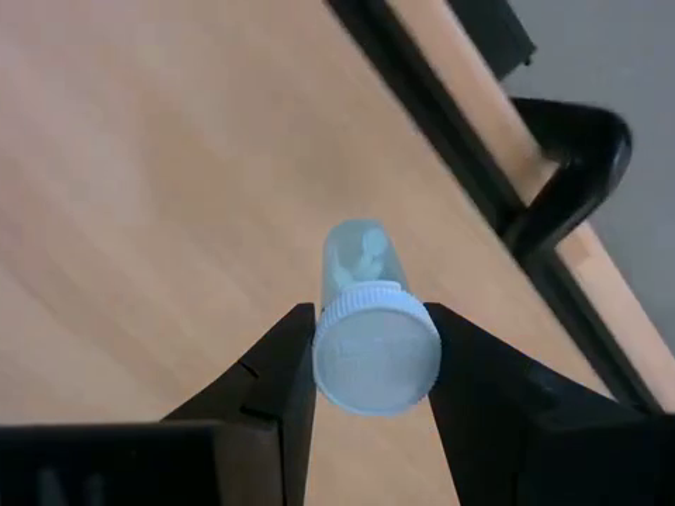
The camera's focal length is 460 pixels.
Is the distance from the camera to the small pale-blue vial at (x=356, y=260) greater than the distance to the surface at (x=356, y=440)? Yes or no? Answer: no
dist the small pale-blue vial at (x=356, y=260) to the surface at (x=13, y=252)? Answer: They're about 0.123 m apart.
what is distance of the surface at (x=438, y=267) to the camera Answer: Maybe 0.179 m.
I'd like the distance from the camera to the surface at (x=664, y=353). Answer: The surface at (x=664, y=353) sits about 0.267 m away.
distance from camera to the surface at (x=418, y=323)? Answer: I'd say 0.087 m.
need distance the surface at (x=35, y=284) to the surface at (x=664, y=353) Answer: About 0.322 m.
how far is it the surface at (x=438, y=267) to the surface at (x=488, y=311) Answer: 0.031 m or so.
